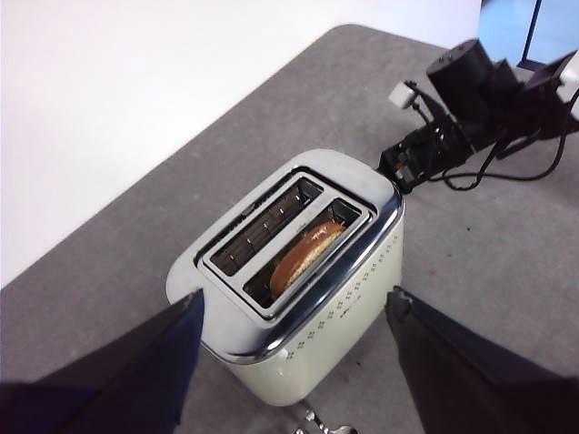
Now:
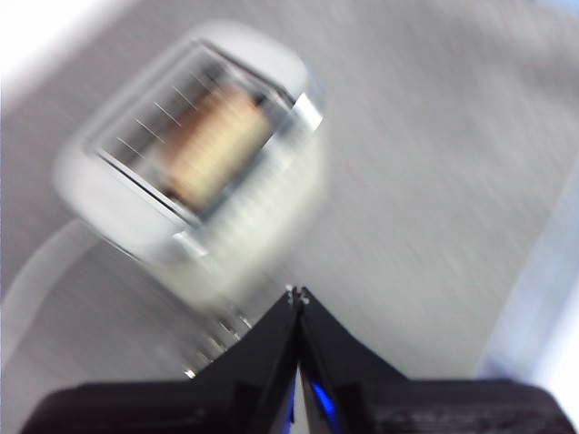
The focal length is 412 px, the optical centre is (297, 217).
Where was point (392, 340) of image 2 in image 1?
out of view
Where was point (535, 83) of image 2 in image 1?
out of view
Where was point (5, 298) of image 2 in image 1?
hidden
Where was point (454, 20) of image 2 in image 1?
hidden
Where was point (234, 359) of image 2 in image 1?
on the gripper
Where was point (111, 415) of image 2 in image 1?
on the gripper
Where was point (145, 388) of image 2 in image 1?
on the gripper
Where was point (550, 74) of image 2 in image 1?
out of view
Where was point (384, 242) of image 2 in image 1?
hidden
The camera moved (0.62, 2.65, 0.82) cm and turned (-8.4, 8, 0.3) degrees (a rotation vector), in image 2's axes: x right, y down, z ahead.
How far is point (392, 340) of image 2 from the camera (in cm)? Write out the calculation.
In image 1: out of view, so can't triangulate
Estimated depth ≈ 48.0 cm
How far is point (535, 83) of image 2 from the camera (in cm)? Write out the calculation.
In image 1: out of view, so can't triangulate
Estimated depth ≈ 64.4 cm
